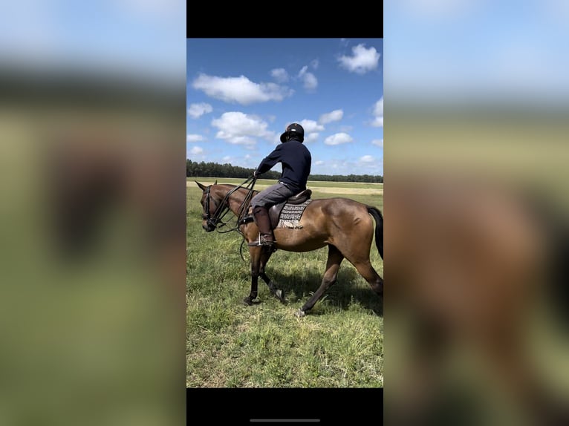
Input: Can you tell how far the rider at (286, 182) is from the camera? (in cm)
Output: 405.1 centimetres
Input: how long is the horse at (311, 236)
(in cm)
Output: 219.4 centimetres
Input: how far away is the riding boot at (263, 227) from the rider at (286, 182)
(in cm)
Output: 62.2 centimetres
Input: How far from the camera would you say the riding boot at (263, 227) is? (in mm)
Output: 4070 millimetres
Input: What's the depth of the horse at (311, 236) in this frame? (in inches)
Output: 156.7 inches
